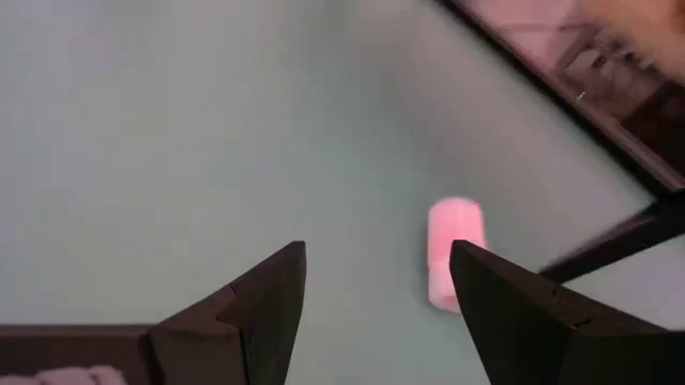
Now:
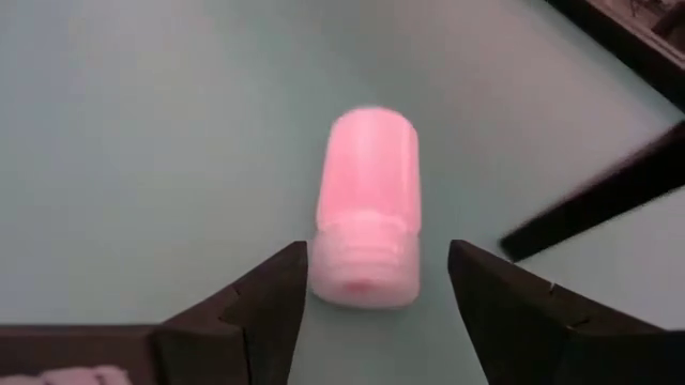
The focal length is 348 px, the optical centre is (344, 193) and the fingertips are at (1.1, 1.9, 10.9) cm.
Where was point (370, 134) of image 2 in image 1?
[457, 216]
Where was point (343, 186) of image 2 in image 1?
[442, 246]
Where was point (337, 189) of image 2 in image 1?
[438, 247]
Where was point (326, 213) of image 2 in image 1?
[433, 260]
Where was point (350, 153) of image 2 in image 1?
[445, 227]
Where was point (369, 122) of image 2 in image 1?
[456, 207]
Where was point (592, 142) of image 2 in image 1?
[590, 216]
